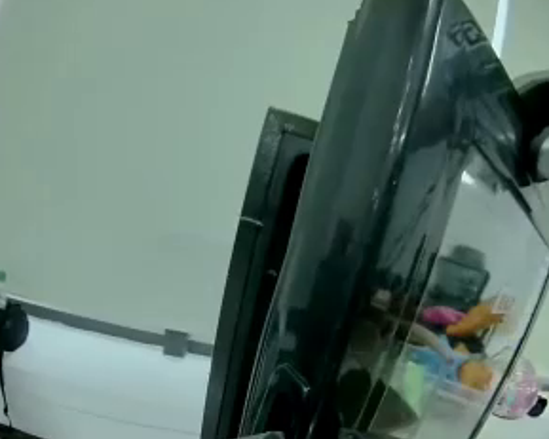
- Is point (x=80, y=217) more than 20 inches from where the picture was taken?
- yes
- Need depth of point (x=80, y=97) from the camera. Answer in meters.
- Around 0.803 meters.
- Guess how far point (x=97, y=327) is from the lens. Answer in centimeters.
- The camera is 89.5 centimeters from point (x=97, y=327).
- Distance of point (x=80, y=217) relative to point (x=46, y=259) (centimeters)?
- 20.5 centimeters or so.
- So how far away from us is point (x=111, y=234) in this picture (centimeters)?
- It's about 86.1 centimeters away.
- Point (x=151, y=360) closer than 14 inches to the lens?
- no
